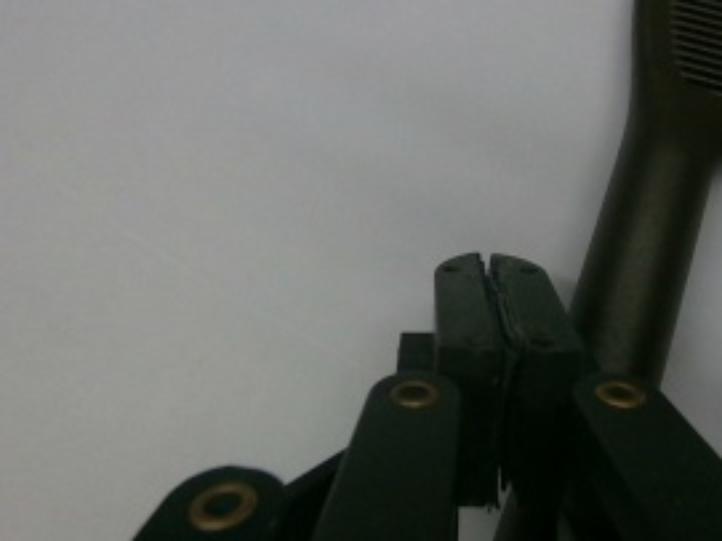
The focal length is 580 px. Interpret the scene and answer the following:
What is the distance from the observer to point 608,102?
0.413 feet

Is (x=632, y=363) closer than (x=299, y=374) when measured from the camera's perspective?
Yes

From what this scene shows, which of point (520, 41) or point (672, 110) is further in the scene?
point (520, 41)

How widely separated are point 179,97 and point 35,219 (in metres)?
0.047

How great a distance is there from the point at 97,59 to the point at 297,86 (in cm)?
6.1

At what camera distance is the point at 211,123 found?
152mm

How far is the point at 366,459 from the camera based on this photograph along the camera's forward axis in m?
0.060

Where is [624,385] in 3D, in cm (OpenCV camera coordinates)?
(3.2, 1.4, 6.8)

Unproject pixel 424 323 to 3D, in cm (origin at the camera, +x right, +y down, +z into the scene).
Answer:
(1.4, 1.1, 12.1)

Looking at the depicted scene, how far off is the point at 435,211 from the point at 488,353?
60mm

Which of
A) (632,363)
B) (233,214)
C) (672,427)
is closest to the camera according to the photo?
(672,427)

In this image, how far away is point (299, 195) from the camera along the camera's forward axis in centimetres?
13.9

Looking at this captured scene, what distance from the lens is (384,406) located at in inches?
2.71

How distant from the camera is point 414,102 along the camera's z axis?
0.456 feet

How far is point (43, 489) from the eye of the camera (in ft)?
0.430

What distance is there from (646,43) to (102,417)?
0.471 ft

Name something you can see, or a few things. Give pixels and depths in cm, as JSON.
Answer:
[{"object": "comb handle", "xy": [651, 254], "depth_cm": 10.3}]

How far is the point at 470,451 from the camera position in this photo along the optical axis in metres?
0.076
